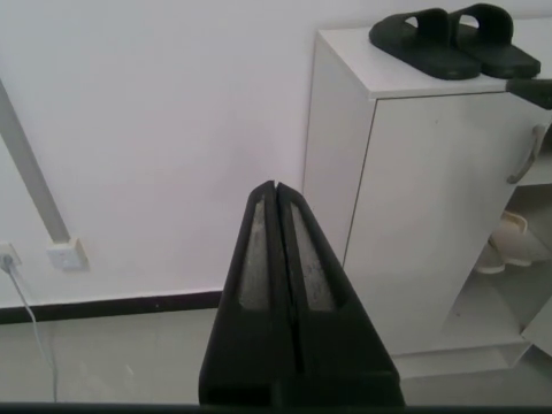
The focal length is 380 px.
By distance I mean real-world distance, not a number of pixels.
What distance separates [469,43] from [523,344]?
621 millimetres

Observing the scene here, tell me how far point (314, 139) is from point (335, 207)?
131 millimetres

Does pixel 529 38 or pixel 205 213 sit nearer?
pixel 529 38

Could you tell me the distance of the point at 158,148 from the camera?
597 mm

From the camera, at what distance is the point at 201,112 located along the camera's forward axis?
57.5 cm

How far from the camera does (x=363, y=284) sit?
54.0cm

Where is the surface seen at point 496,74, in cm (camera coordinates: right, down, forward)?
(21.0, -12.7, 37.7)

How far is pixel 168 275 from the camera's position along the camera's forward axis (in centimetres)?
77.7

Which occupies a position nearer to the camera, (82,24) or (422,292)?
(82,24)

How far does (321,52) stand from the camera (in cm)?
50.4

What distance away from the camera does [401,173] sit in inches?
16.39

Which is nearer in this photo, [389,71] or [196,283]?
[389,71]

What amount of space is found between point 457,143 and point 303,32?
0.268 metres

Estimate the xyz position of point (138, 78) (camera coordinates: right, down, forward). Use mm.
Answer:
(-200, -186, 527)

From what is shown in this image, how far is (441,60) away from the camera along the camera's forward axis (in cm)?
37.8

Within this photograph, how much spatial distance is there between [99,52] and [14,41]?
108mm

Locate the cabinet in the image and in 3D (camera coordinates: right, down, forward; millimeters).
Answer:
(339, 137), at (75, -84, 461)

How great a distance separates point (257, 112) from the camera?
0.592m
